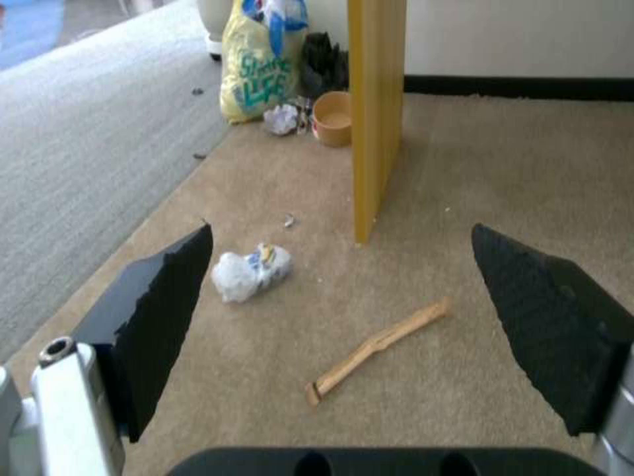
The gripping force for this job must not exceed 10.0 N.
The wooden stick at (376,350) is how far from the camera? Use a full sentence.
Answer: The distance between the lens and the wooden stick at (376,350) is 50.4 cm.
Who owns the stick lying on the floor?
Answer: The photo does not show who owns the stick, so I cannot tell.
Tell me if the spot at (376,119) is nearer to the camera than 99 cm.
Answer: Yes
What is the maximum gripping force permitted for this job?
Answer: 10.0 N.
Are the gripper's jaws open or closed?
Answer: Open.
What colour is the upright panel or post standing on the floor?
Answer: The upright panel or post is yellow.
